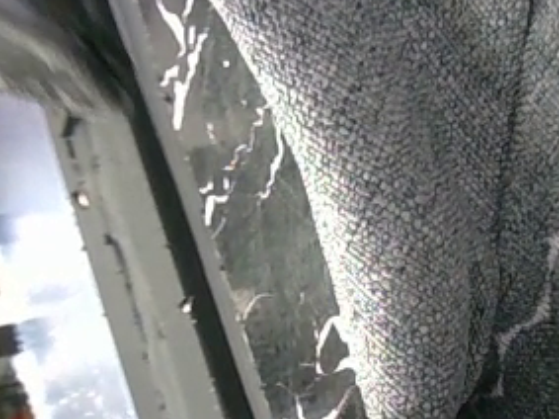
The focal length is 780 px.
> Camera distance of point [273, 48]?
About 4.4 inches
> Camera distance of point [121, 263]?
About 14.1 inches
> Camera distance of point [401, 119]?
About 4.3 inches
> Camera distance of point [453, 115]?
About 4.5 inches
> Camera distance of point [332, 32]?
About 4.3 inches
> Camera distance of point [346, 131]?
About 4.3 inches
